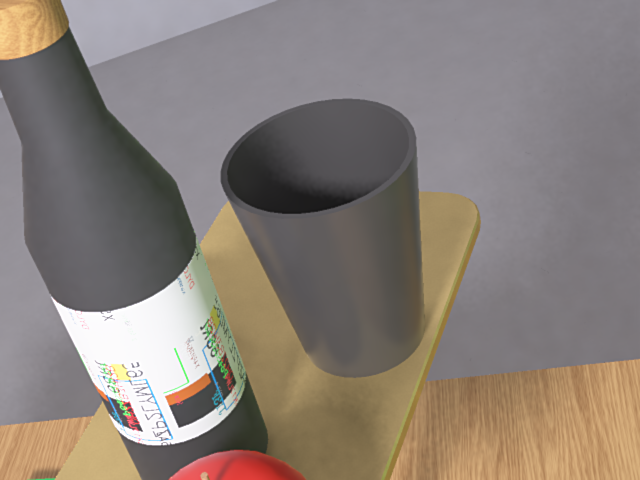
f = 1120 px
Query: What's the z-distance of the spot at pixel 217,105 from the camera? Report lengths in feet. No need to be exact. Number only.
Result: 9
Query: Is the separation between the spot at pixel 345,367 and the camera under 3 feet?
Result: yes
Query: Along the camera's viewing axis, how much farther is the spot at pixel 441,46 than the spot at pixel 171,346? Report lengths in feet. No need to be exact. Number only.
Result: 7
